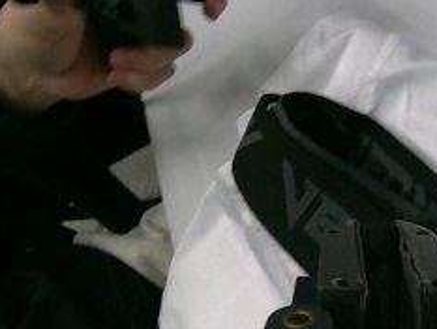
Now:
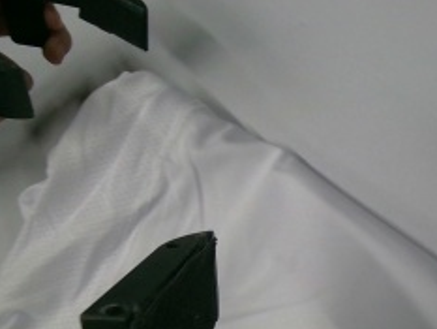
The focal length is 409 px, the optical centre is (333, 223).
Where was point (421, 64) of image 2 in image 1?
out of view
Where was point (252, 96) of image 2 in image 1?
out of view
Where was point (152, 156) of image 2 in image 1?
[364, 79]
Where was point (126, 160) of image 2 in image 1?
[339, 83]
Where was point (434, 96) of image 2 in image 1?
out of view
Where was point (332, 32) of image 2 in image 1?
out of view
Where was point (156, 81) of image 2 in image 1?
[362, 17]
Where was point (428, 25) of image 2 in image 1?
out of view
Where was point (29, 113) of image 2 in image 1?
moved
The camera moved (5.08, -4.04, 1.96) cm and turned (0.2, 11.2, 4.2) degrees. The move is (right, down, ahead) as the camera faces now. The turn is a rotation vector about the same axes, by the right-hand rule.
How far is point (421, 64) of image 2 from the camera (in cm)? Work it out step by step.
Same point in image 1: out of view, so can't triangulate
Depth ≈ 18.2 cm
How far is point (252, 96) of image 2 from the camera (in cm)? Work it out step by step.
Same point in image 1: out of view, so can't triangulate
Depth ≈ 21.4 cm
